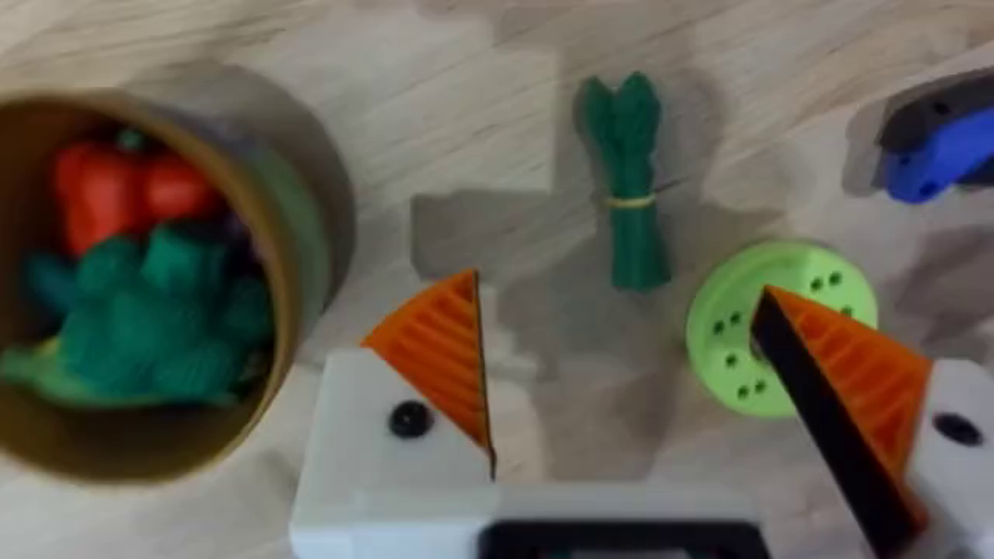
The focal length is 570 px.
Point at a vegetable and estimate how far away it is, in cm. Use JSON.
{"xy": [628, 177], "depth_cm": 25.1}
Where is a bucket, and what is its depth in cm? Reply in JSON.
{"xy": [295, 218], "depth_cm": 21.2}
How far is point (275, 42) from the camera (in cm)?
25.7
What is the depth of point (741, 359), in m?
0.280
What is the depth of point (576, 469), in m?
0.321
